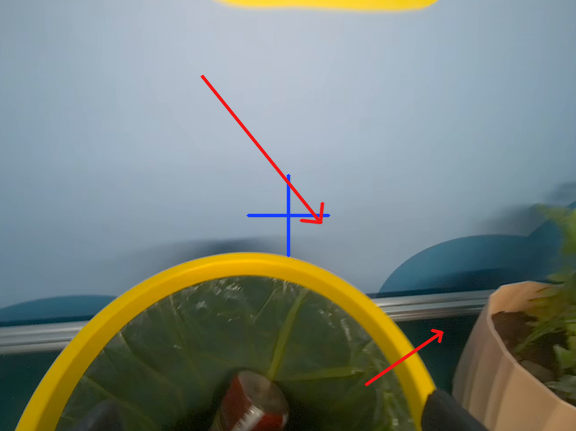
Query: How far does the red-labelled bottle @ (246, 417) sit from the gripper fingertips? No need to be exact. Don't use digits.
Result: Twenty-one centimetres
